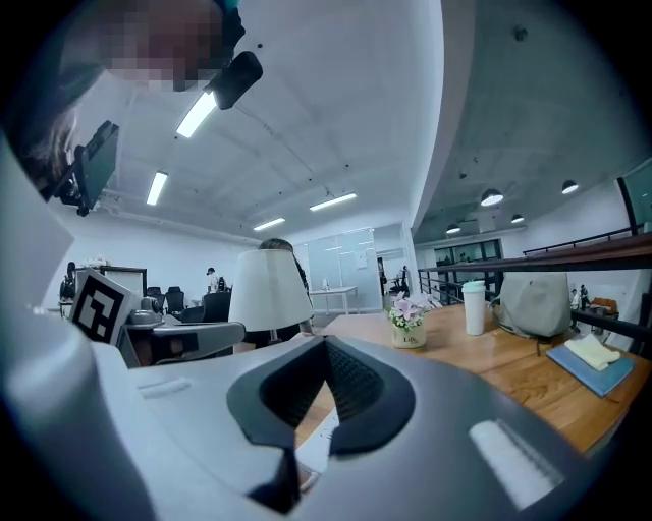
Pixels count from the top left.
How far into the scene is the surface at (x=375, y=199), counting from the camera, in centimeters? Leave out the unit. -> 416.0
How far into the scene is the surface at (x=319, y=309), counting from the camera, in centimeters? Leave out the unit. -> 407.2
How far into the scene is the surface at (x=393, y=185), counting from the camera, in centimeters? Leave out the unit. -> 396.1
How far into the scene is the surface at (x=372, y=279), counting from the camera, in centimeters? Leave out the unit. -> 395.1
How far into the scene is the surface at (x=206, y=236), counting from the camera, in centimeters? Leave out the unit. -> 429.2
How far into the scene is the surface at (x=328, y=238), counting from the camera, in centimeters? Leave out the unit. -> 462.1
